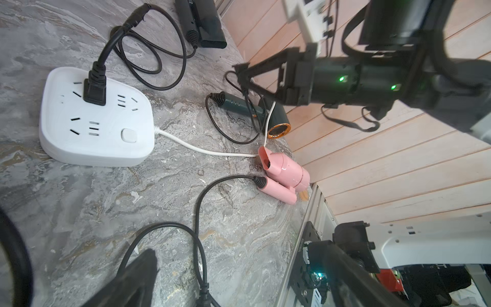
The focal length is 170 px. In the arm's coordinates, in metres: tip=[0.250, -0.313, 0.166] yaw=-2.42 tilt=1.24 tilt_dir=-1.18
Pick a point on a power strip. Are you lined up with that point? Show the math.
Power strip: pixel (91, 134)
Going straight down, the gripper lands at: (143, 273)
Offset right in the picture ≈ -0.096 m
Offset up in the picture ≈ 0.103 m
Picture right, in the arm's axes = (cos(yaw), sin(yaw)) = (cos(-2.42), sin(-2.42)) = (-0.751, -0.661)
Picture up, in the arm's axes = (-sin(yaw), cos(yaw)) = (0.661, -0.751)
Move = offset right × picture right + offset up × picture up = -0.096 × (-0.751, -0.661) + 0.103 × (0.661, -0.751) = (0.140, -0.014) m
New position = tip + move = (0.250, -0.313) + (0.140, -0.014) = (0.390, -0.327) m
Distance to move = √(0.140² + (-0.014)²) = 0.141 m
Lined up (within 0.02 m)? 0.141 ≥ 0.02, so no
